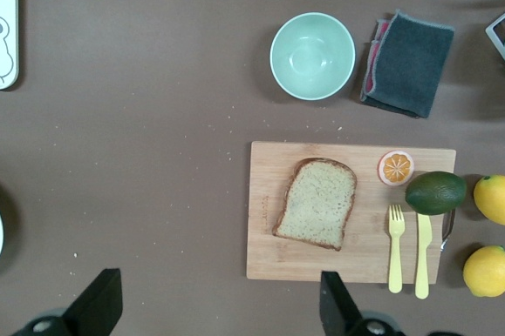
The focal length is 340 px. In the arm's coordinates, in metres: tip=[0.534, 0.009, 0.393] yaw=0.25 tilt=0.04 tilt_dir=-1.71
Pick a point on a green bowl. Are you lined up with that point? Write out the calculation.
Green bowl: at (312, 46)
Spot straight below the gripper: (241, 155)
Gap right in the image: about 0.109 m
Gap up in the image: about 0.167 m
Image right, in the arm's axes = (cos(yaw), sin(yaw)) = (cos(0.25), sin(0.25)) = (0.969, 0.247)
Image up, in the arm's axes = (-sin(yaw), cos(yaw)) = (-0.247, 0.969)
Move = gap right * image right + gap up * image up = 0.109 * (0.969, 0.247) + 0.167 * (-0.247, 0.969) = (0.064, 0.189) m
New position = tip + move = (0.534, 0.009) + (0.064, 0.189) = (0.598, 0.198) m
Distance to move = sqrt(0.064^2 + 0.189^2) = 0.200 m
Lined up (within 0.02 m)? 0.200 >= 0.02, so no
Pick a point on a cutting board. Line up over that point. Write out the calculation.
Cutting board: at (274, 258)
Spot straight below the gripper: (241, 155)
Gap right in the image: about 0.054 m
Gap up in the image: about -0.178 m
Image right, in the arm's axes = (cos(yaw), sin(yaw)) = (cos(0.25), sin(0.25)) = (0.969, 0.247)
Image up, in the arm's axes = (-sin(yaw), cos(yaw)) = (-0.247, 0.969)
Move = gap right * image right + gap up * image up = 0.054 * (0.969, 0.247) + (-0.178) * (-0.247, 0.969) = (0.096, -0.159) m
New position = tip + move = (0.534, 0.009) + (0.096, -0.159) = (0.630, -0.150) m
Distance to move = sqrt(0.096^2 + (-0.159)^2) = 0.186 m
Already lined up (within 0.02 m)? 0.186 >= 0.02, so no
